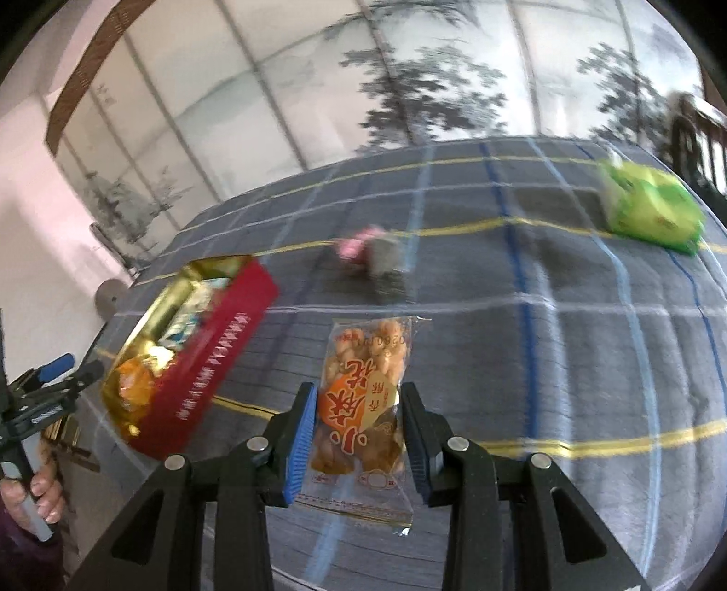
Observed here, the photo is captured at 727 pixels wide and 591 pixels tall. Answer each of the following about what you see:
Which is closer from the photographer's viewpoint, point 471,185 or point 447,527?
point 447,527

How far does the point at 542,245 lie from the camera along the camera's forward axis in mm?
225

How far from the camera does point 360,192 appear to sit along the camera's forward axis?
435 millimetres

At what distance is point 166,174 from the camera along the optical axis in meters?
1.17

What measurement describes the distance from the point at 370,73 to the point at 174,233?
149.2 cm

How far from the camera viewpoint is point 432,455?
0.220 ft

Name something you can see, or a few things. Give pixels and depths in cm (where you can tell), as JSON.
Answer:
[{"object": "green pack", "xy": [651, 213]}, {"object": "pink-wrapped snack", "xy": [361, 247], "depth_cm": 26.7}, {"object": "clear twist-snack pack", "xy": [361, 411]}]

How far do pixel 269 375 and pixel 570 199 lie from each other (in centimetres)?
39.2

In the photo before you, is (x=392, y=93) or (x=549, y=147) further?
(x=392, y=93)

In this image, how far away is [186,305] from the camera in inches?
13.32

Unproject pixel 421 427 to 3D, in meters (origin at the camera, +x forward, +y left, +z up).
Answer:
(0.081, -0.018, -0.041)

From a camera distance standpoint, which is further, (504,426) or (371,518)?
(504,426)

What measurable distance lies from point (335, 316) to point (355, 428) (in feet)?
0.52

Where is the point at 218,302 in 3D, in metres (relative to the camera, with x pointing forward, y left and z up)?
(0.244, 0.137, -0.005)

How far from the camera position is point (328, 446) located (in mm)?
97

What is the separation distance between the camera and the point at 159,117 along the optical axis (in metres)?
0.90

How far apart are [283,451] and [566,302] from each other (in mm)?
218

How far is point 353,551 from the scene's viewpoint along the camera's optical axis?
112 millimetres
